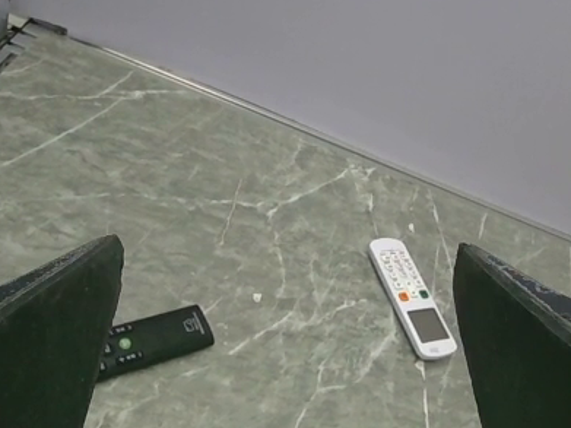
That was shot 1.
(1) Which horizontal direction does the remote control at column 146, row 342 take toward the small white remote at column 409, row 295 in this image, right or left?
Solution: right
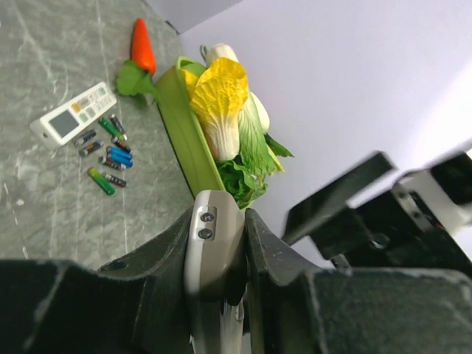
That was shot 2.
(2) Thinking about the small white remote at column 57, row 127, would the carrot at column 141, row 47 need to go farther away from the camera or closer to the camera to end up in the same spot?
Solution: closer
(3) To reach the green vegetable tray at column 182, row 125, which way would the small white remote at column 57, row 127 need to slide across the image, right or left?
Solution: right
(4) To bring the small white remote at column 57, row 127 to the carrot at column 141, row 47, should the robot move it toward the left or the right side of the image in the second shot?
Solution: right
